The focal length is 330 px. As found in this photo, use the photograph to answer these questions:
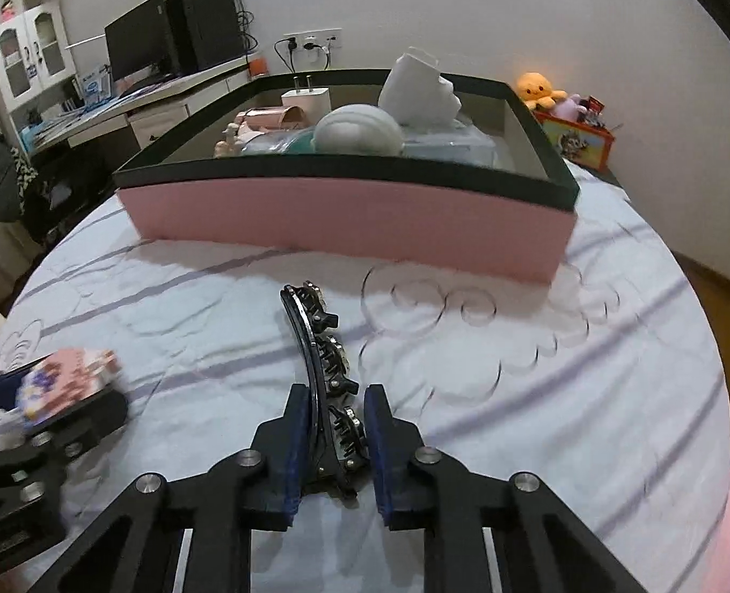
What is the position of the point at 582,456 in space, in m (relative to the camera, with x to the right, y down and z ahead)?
(0.085, 0.059, 0.096)

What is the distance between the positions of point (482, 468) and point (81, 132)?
168.3 centimetres

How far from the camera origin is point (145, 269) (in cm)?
17.7

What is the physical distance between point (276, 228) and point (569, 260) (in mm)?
168

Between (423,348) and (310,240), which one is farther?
(310,240)

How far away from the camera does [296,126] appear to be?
23.8 cm

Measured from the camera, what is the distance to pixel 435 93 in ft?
0.623

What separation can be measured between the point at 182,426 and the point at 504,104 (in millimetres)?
361

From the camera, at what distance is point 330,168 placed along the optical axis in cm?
14.1

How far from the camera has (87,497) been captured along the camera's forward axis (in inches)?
3.25

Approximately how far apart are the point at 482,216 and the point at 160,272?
17.9 cm

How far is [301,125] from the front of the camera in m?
0.242

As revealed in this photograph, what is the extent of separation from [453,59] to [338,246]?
4.050ft

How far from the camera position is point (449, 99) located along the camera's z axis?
194 mm

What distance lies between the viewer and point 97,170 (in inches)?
50.25

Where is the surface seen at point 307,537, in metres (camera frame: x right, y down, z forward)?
(-0.017, 0.078, 0.085)

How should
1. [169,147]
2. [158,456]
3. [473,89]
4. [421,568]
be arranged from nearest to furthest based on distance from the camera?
1. [421,568]
2. [158,456]
3. [169,147]
4. [473,89]

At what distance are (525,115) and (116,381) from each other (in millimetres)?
311

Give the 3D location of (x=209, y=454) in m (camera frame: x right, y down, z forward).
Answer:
(-0.057, 0.059, 0.103)

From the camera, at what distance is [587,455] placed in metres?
0.096

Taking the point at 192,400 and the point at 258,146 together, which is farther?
the point at 258,146

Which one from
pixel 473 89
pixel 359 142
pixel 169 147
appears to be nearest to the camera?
pixel 359 142
